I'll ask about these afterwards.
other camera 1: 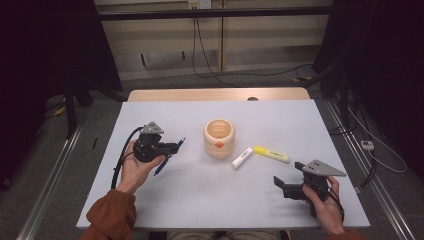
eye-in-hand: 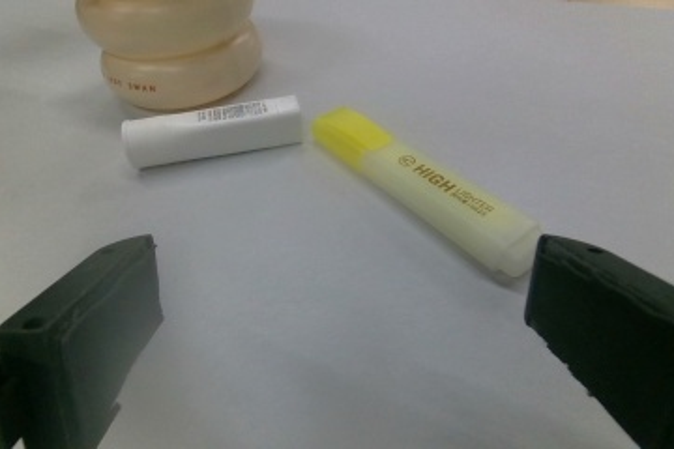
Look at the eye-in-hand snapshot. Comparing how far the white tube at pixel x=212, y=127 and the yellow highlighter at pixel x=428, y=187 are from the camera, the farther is the white tube.
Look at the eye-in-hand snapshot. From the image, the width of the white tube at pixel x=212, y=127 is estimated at two centimetres.
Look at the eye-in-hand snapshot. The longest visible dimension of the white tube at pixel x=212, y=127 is nine centimetres.
